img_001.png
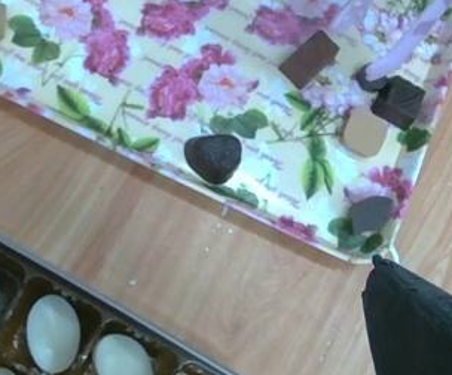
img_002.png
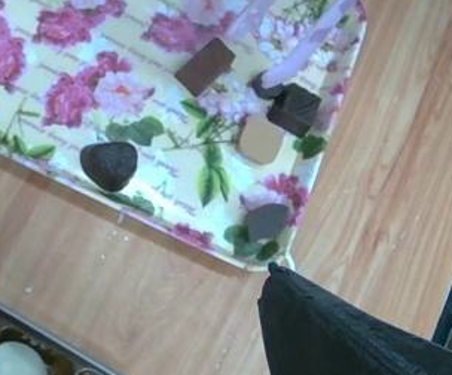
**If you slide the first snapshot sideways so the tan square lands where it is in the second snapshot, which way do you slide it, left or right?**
Left

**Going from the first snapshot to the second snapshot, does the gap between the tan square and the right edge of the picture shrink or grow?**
Grow

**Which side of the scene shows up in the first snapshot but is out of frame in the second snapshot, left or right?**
Left

